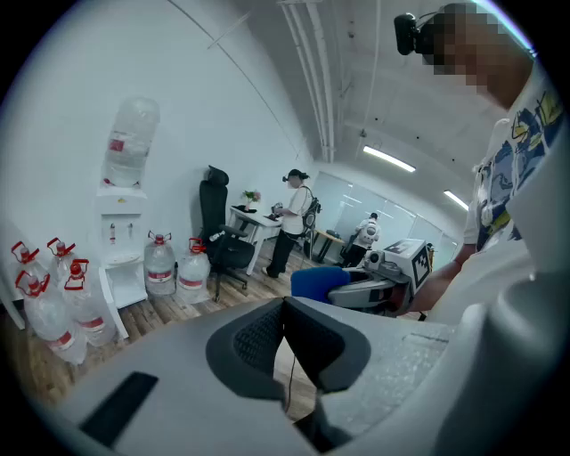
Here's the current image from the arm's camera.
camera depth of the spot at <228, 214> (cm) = 174
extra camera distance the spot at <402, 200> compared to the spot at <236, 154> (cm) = 174
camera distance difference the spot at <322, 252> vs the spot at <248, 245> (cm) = 185
